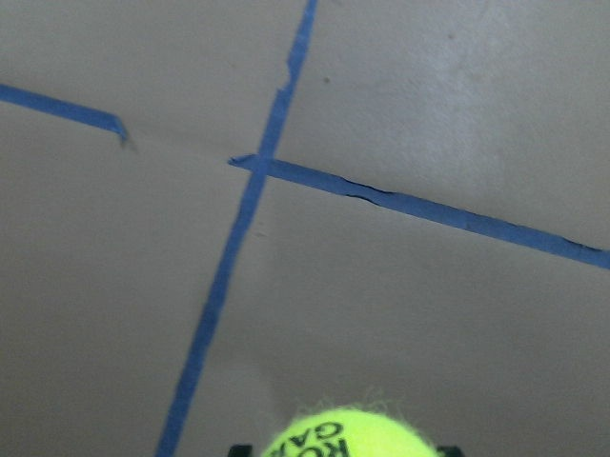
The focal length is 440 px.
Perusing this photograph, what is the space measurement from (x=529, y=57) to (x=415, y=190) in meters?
0.101

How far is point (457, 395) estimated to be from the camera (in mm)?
216

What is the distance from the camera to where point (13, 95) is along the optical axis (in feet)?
0.874

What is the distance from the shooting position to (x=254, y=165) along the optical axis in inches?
9.69

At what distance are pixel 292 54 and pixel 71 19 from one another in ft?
0.467

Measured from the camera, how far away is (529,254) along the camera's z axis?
0.226m

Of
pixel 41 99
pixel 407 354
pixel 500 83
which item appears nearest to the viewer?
pixel 407 354

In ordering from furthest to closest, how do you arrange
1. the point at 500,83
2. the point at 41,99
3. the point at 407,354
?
the point at 41,99 → the point at 500,83 → the point at 407,354

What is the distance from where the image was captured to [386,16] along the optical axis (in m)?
0.257

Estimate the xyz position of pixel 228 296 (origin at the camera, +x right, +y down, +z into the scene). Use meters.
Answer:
(-0.041, 0.037, 0.233)

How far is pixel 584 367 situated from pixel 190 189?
22.2 cm

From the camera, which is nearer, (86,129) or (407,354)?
(407,354)

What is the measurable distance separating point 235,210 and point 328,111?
0.076 metres

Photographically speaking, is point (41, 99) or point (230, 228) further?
point (41, 99)

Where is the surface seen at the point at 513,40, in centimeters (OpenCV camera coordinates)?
(11.7, -10.6, 24.9)

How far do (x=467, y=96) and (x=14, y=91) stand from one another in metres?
0.268

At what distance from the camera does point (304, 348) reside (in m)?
0.225

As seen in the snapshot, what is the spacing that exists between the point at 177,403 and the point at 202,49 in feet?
0.656

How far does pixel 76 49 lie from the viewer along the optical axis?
269 mm

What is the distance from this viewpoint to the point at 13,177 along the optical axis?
0.841 ft

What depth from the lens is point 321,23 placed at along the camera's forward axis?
26.0 cm

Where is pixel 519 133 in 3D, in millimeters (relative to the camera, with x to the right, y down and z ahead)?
(116, -51, 238)

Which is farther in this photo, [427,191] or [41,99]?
[41,99]
